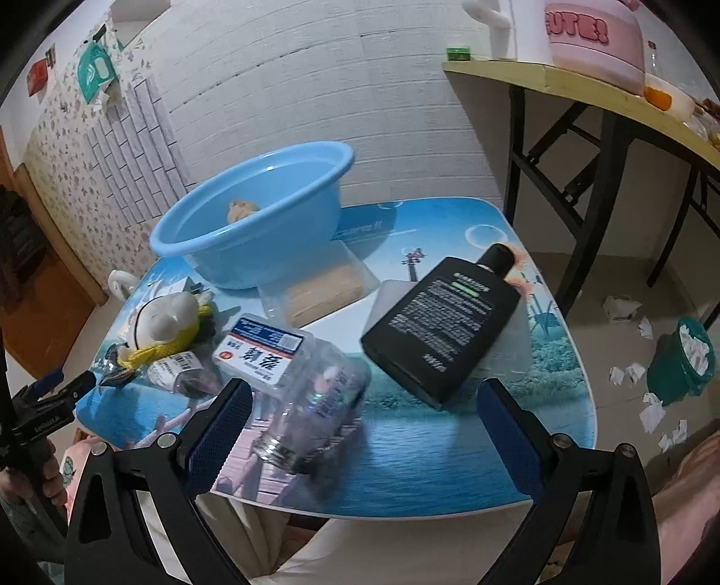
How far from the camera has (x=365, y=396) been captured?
0.178 metres

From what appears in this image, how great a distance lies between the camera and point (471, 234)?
28.1cm

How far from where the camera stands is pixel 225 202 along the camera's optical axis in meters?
0.352

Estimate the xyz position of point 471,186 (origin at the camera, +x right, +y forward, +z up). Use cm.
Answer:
(33.5, 74.2, 35.8)

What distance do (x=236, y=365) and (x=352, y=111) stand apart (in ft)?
2.367

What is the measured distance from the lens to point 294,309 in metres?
0.230

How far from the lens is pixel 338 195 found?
274 millimetres

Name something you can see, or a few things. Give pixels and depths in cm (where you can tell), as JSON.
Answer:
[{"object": "matt black bottle", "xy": [443, 320], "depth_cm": 14.6}, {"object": "clear plastic bottle", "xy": [315, 405]}]

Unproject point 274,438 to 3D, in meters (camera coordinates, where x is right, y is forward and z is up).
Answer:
(-0.049, 0.136, -0.076)

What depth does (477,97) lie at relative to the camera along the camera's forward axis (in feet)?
1.742

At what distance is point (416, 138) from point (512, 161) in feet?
0.898

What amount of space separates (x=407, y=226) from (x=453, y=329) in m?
0.199

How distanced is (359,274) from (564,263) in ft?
3.216

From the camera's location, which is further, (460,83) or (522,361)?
(460,83)

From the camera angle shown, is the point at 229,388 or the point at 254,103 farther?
the point at 254,103

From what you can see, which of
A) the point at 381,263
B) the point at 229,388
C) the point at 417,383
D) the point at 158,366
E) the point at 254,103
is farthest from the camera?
the point at 254,103

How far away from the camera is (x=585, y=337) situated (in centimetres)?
68.5

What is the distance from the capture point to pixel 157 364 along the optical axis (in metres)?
0.181
